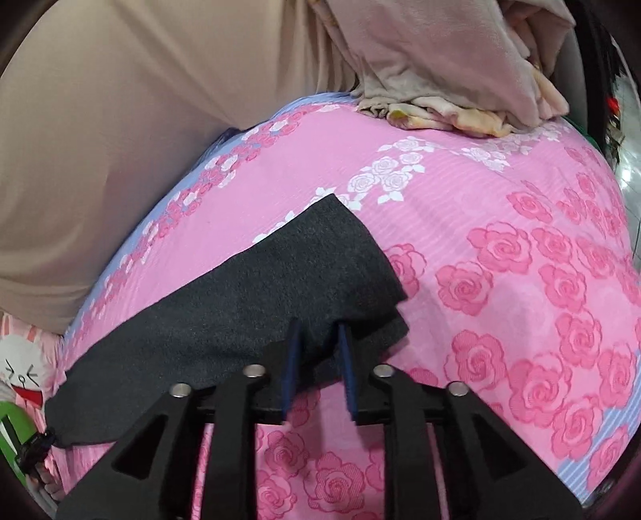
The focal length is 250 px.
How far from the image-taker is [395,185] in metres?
0.182

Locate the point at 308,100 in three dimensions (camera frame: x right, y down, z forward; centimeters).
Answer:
(-1.8, -31.2, 40.7)

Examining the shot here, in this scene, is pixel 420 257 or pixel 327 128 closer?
pixel 420 257

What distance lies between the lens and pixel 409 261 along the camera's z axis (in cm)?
14.0

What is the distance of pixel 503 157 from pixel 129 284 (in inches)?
22.95

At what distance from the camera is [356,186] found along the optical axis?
7.99 inches

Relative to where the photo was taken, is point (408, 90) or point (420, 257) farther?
point (408, 90)

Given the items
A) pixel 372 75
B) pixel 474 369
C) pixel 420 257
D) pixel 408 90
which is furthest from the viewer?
pixel 372 75

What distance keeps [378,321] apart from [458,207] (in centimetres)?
9.6

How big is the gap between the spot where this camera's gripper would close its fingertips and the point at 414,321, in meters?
0.051

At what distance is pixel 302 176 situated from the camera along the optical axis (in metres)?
0.252

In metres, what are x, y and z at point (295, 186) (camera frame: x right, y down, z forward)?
(-0.023, -0.077, 0.246)

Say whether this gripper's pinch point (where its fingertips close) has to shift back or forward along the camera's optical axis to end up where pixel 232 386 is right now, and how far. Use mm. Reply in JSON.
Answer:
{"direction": "back", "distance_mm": 61}

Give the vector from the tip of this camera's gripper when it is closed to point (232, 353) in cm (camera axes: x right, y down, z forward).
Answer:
(-5.5, 2.2, 1.2)

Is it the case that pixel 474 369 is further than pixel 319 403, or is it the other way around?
pixel 319 403

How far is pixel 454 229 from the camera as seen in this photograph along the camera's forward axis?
0.137 metres

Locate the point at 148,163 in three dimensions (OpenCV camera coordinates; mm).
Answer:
(-349, -202, 390)

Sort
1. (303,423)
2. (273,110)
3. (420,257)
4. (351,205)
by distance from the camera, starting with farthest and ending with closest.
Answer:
1. (273,110)
2. (351,205)
3. (420,257)
4. (303,423)

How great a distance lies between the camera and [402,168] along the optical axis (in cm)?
19.0

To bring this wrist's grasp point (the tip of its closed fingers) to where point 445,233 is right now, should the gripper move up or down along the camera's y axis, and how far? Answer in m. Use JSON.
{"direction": "up", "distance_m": 0.054}

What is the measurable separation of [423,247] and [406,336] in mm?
56

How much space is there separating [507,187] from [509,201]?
16mm

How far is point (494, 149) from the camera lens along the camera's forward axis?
22.2 cm

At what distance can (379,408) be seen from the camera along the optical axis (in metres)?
0.064

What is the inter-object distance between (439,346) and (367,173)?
0.517 feet

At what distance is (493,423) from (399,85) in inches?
15.88

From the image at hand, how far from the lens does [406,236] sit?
0.151 meters
